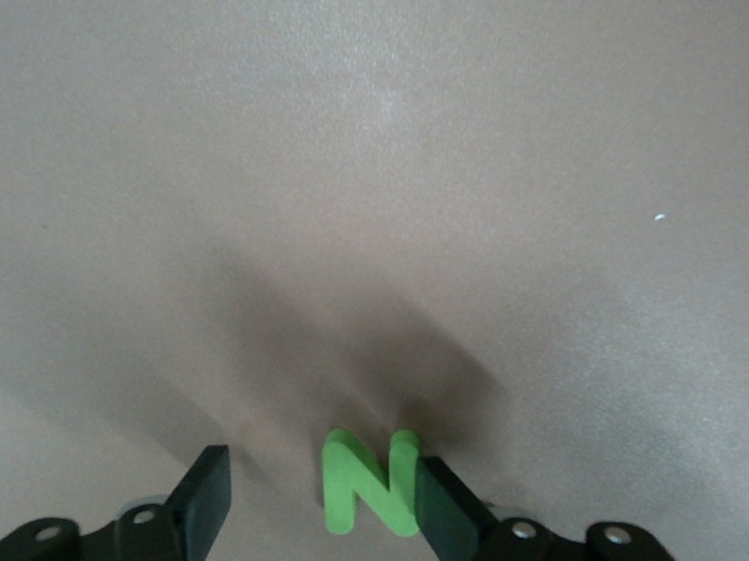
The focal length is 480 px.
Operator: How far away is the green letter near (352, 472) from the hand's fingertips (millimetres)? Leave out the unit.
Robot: 23
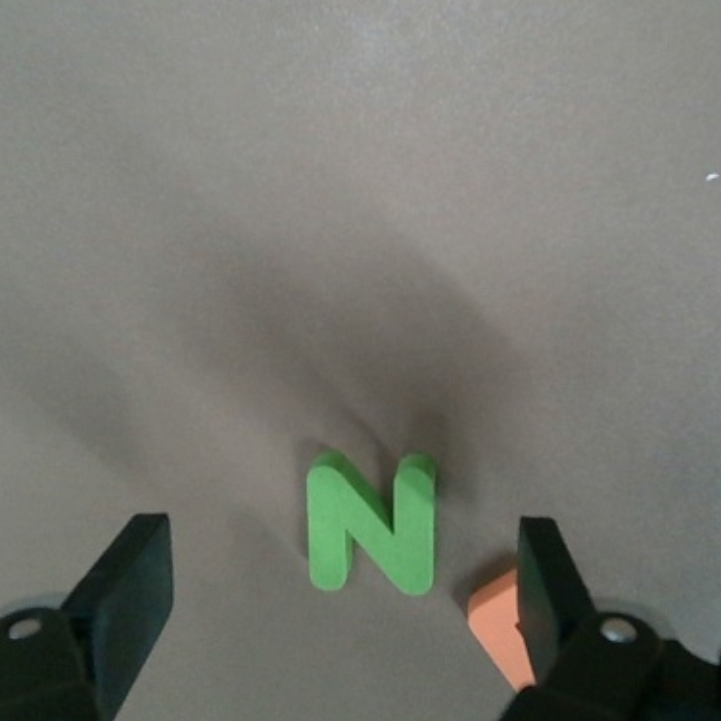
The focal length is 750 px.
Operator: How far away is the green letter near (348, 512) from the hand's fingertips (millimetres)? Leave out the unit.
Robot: 14
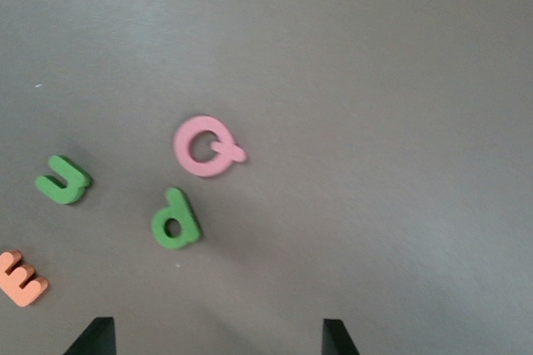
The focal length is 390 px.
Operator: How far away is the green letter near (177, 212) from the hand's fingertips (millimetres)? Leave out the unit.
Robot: 80
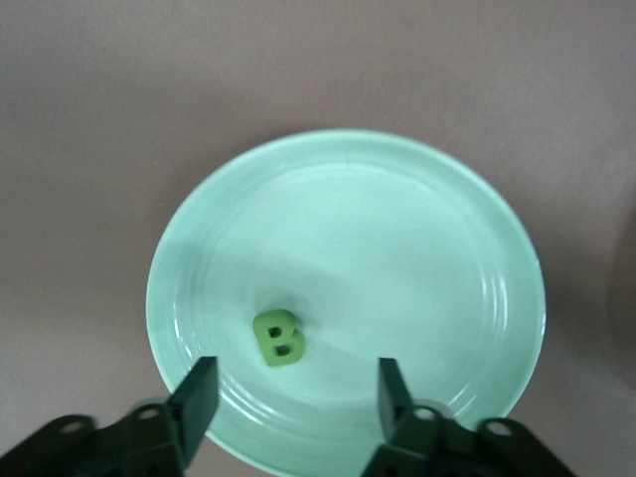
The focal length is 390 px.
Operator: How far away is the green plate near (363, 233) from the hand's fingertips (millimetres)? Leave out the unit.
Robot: 82
